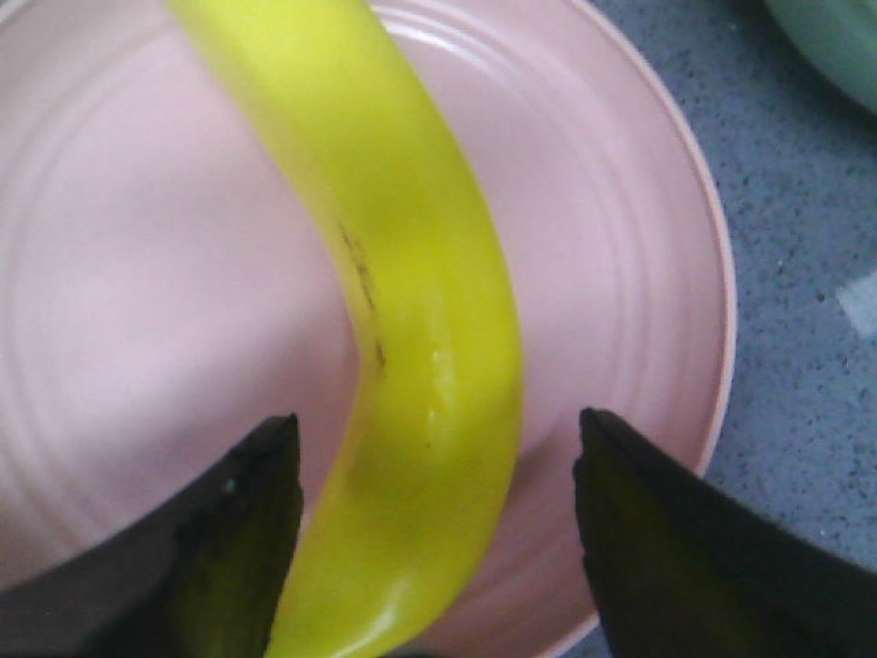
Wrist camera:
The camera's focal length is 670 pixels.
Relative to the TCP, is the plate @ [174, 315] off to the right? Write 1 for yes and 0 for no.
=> 0
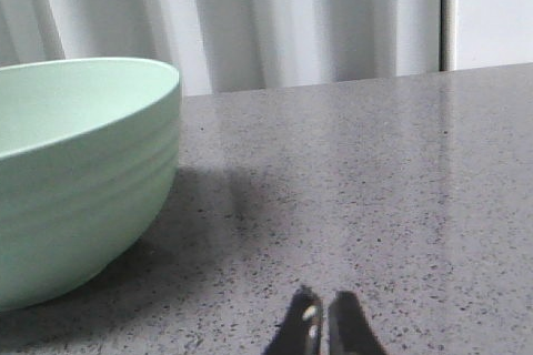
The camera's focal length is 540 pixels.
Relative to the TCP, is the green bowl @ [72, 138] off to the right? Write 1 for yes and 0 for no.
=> 0
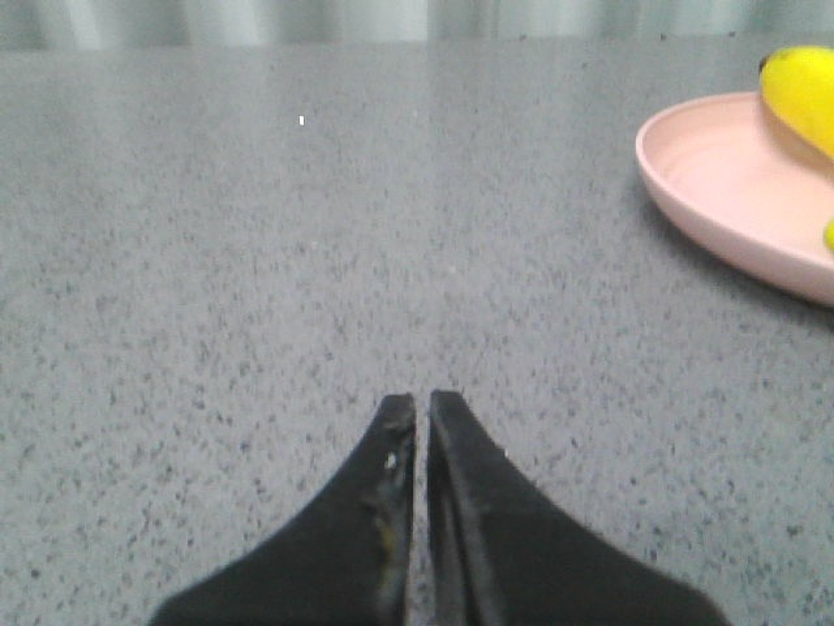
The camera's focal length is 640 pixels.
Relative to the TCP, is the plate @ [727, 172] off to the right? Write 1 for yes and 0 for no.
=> 1
